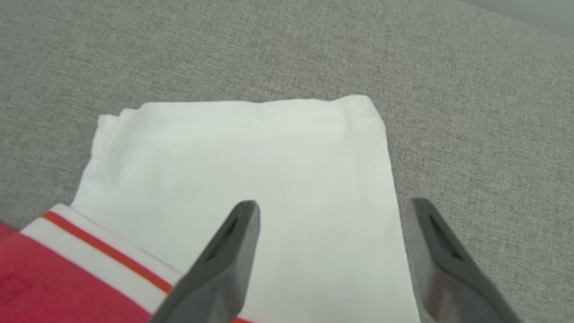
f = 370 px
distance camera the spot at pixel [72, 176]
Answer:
0.156 m.
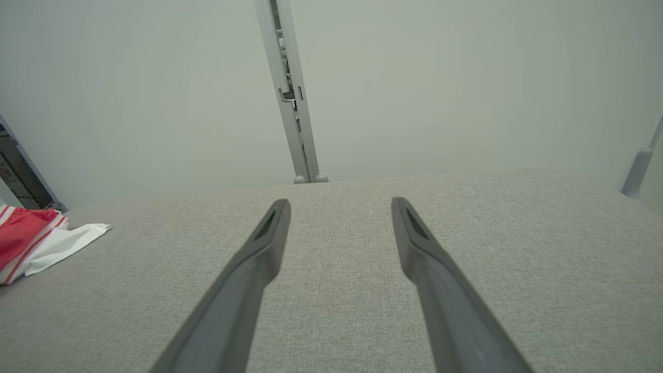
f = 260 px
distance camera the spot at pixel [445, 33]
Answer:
0.583 m.
